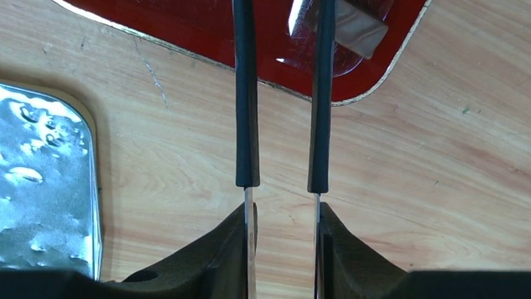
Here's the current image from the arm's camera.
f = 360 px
side shift to align with the shiny silver tray at x=22, y=184 (m; use signs: + is right): -0.153
the glossy red tray at x=160, y=1 along-axis offset from fingertips (m): 0.081
the glossy red tray at x=160, y=1 L/R of the gripper: left
end effector approach offset of the shiny silver tray at x=22, y=184 (m): 0.041
